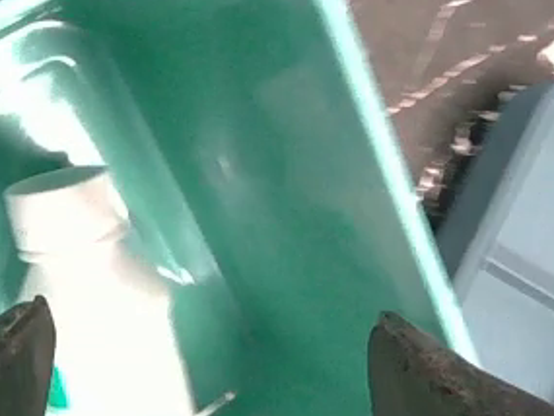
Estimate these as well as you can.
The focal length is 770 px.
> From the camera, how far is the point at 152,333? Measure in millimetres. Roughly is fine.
207mm
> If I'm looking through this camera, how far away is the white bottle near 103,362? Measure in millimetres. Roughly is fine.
198mm
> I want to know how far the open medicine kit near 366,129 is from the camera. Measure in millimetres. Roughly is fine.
134mm
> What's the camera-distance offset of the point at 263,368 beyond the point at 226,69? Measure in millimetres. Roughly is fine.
90mm
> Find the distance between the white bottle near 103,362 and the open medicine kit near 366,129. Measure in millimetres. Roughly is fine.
104mm
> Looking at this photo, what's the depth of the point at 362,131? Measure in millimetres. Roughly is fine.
135mm
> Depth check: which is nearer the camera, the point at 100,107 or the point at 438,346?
the point at 438,346
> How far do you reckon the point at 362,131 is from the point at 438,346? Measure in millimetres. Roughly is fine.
39mm
